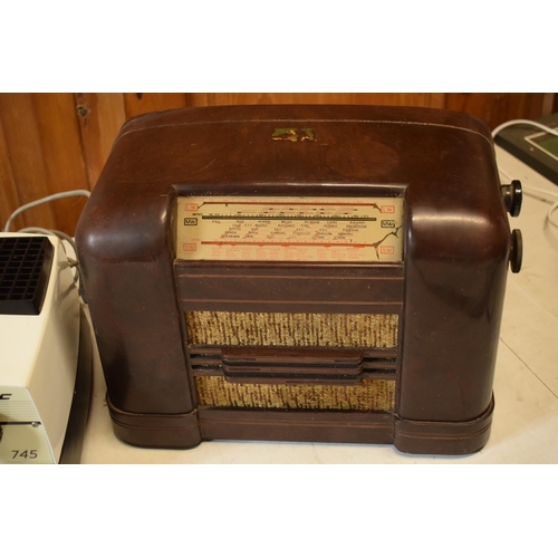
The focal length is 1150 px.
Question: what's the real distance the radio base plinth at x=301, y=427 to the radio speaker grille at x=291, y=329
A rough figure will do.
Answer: approximately 5 inches

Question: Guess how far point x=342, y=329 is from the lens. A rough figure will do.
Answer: approximately 42 inches

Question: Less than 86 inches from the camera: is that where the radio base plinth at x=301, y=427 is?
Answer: yes

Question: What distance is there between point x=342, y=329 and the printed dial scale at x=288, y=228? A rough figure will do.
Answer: approximately 4 inches

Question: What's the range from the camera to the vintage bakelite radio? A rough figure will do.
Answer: approximately 40 inches

